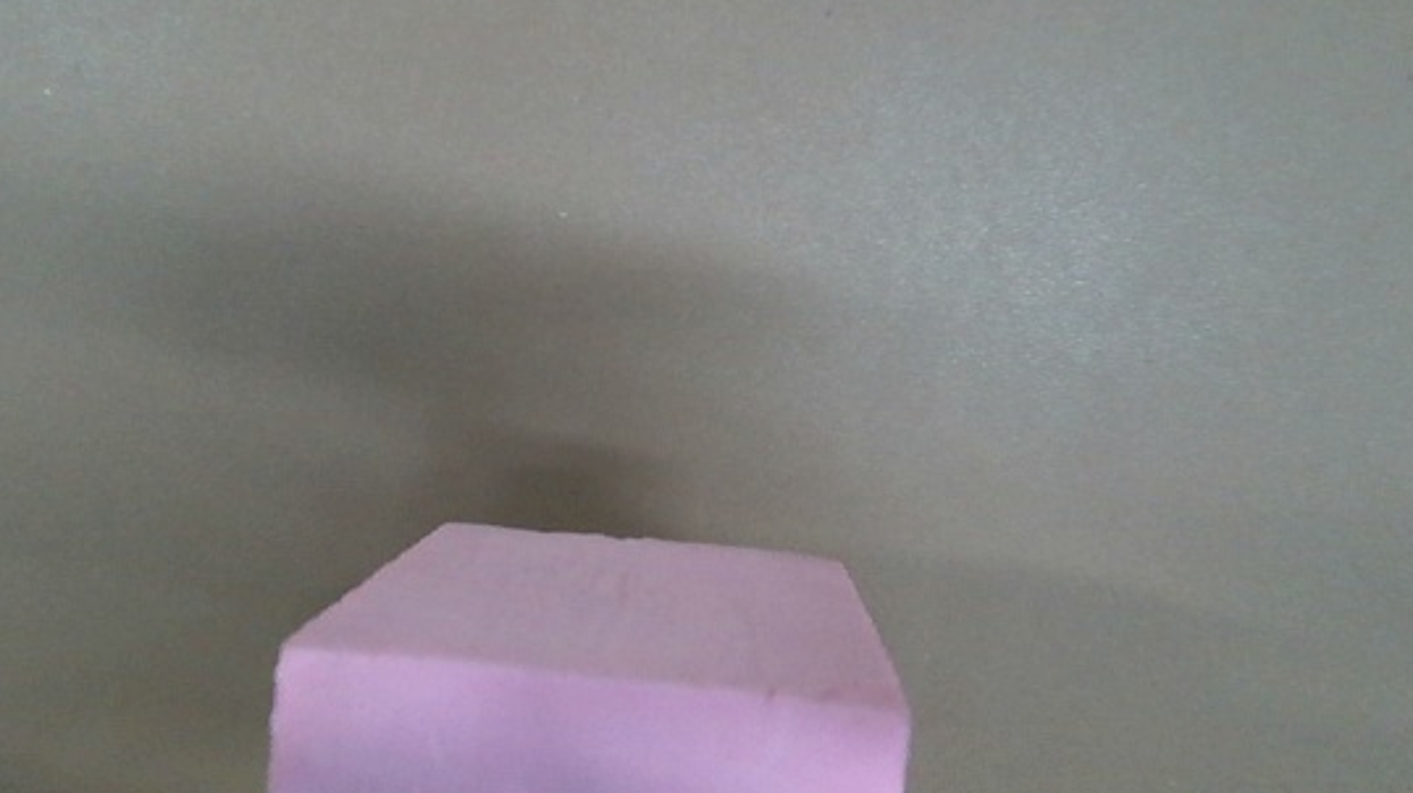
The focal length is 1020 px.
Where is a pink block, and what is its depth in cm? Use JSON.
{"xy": [581, 765], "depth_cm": 10.3}
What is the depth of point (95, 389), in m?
0.250
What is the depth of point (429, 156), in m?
0.240
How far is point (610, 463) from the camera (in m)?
0.246
